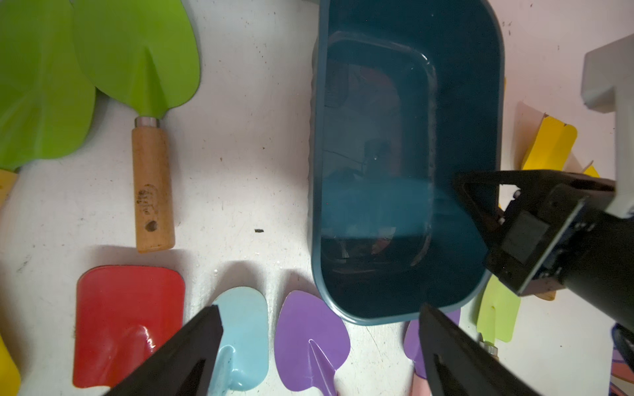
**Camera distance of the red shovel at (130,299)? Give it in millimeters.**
Around 159 mm.

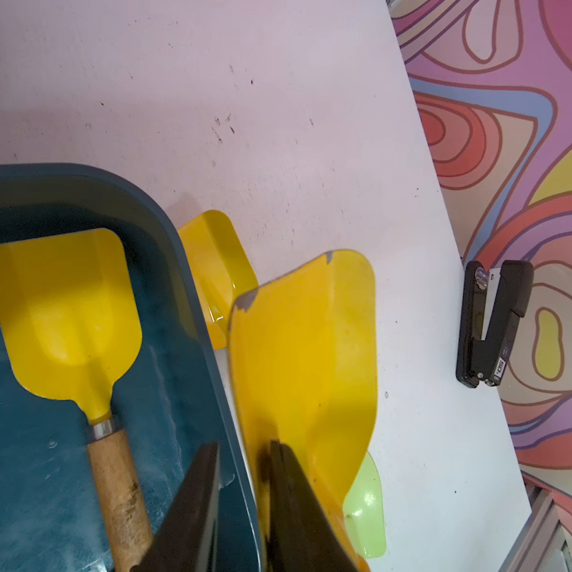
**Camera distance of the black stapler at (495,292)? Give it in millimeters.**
Around 391 mm.

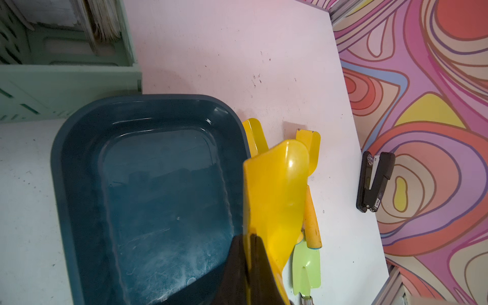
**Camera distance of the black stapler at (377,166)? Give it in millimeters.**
Around 435 mm.

